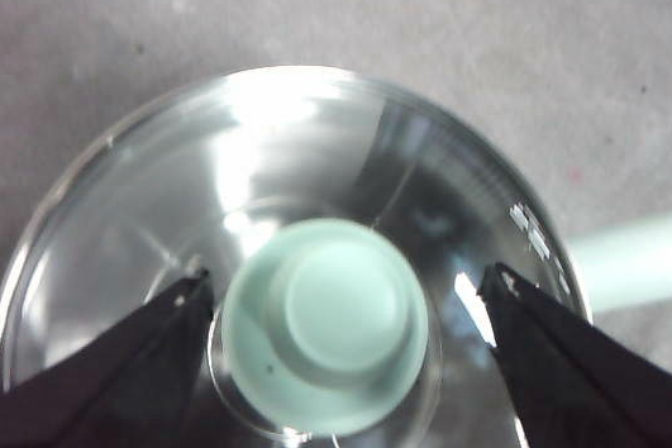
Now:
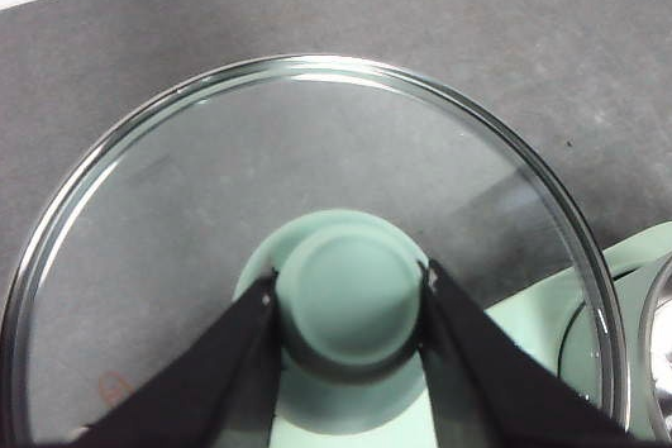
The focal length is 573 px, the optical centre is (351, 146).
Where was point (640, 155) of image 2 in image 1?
[242, 34]
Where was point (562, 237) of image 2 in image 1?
moved
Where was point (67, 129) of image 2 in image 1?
out of view
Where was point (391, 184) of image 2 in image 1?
out of view
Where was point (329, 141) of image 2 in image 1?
out of view
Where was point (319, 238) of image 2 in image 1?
moved
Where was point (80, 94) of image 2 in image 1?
out of view
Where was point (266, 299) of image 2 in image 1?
on the gripper
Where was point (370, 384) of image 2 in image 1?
moved
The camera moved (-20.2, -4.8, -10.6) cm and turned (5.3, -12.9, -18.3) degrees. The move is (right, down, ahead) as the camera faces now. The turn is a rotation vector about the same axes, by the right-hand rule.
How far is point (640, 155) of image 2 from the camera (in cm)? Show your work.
In image 1: (242, 34)
Lens distortion: small
Without the rotation = (242, 34) rotated by (-5.3, 12.9, 18.3) degrees = (402, 81)
Shift in x = 402 - 640 = -238 px
Pixels from centre = 402 - 351 = 51 px
Depth = (focal length * move right - pixels from centre * move ahead) / shift = (573 * (-20.2) - 51 * (-10.6)) / (-238) = (-11574.6 - (-540.6)) / (-238) = -11034 / (-238) = 46.4 cm
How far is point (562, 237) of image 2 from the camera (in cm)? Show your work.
In image 1: it moved, so can't triangulate
Estimated depth ~ 16.4 cm
